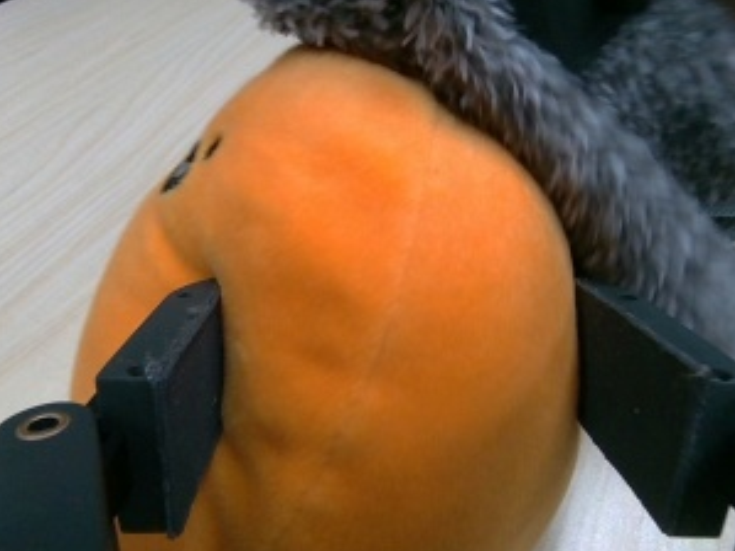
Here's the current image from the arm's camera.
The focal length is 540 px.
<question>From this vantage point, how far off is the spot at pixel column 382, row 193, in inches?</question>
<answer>3.7</answer>
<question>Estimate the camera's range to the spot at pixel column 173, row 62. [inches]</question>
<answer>15.0</answer>
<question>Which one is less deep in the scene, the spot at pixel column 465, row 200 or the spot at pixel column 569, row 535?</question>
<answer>spot at pixel column 465, row 200</answer>
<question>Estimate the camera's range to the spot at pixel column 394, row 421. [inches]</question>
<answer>3.6</answer>
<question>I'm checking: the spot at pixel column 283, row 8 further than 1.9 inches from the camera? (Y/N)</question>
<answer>Y</answer>
